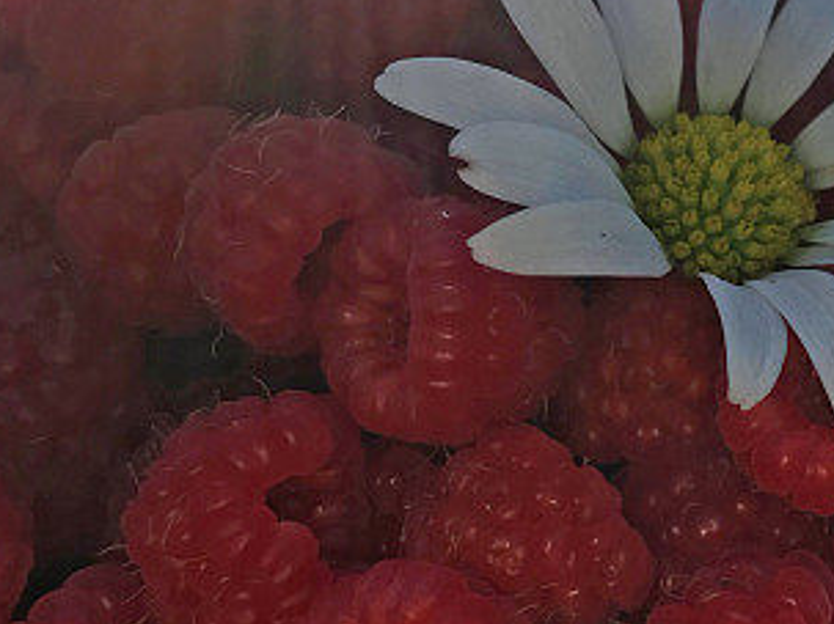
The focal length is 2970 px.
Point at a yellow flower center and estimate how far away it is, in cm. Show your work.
Position in the image: (719, 193)
Endpoints: (637, 147), (796, 240)
Size in pixels = sqrt((796 - 637)**2 + (240 - 147)**2) = 184 px
Actual size ~ 1.3 cm
Depth = focal length * actual size / size in pixels = 2970 * 1.3 / 184 = 21.0 cm
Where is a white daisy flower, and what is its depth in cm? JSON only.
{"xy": [714, 155], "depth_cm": 20.8}
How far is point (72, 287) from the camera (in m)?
0.21
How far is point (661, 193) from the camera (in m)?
0.21
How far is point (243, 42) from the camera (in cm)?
21.5
